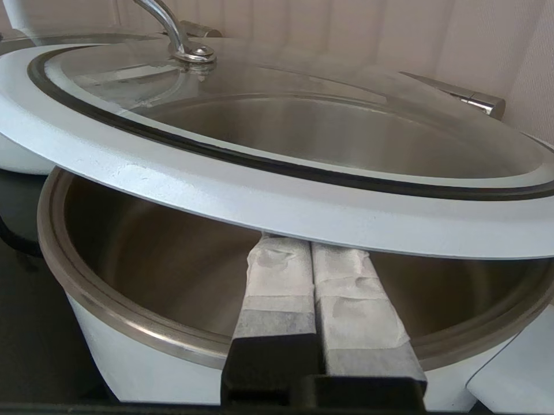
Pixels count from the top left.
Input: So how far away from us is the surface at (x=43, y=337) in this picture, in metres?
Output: Its depth is about 0.265 metres.
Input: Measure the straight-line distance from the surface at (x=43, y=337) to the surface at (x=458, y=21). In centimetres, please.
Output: About 44.8 centimetres.
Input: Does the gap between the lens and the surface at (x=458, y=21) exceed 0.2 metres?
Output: Yes.
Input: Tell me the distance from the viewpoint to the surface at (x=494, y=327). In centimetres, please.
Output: 15.3 centimetres or so.
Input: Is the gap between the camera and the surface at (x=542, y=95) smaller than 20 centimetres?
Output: No.
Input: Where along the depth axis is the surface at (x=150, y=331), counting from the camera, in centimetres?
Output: Depth: 13.4 centimetres.
